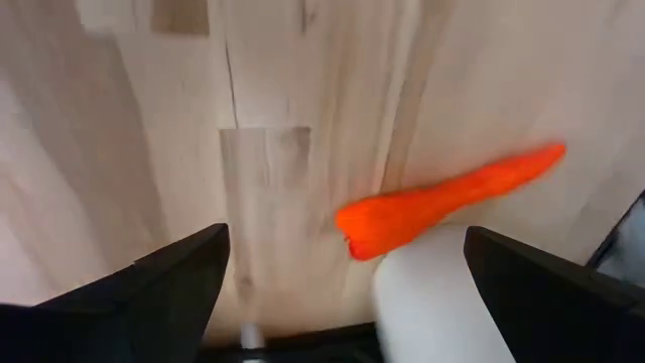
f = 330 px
Is the pepper near (442, 202) more than 0.09 m from where the picture was taken?
a. No
b. Yes
b
How far into the scene is the spot at (415, 174), counting from the camera?
a. 0.495 m
b. 0.195 m
c. 0.311 m
b
From this vantage point, how far off is the white pot near (433, 301)?
a. 0.109 m
b. 0.323 m
c. 0.187 m
c
